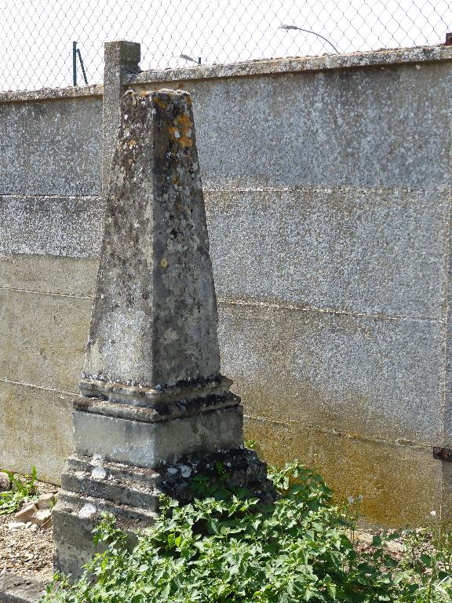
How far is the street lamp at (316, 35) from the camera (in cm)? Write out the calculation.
Opposite edges: (280, 26), (339, 52)
Actual span ~ 38.8 cm
Apparent span = sqrt((339 - 280)**2 + (52 - 26)**2) = 64 px
Focal length ~ 860 px
Depth = focal length * actual span / apparent span = 860 * 38.8 / 64 = 521.4 cm
